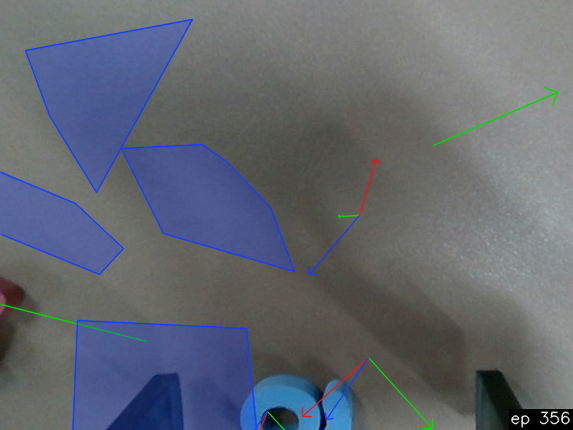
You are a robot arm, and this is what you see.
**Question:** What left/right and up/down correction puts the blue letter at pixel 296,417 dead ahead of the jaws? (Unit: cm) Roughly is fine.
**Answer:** Correction is 1 cm to the left and 1 cm down.

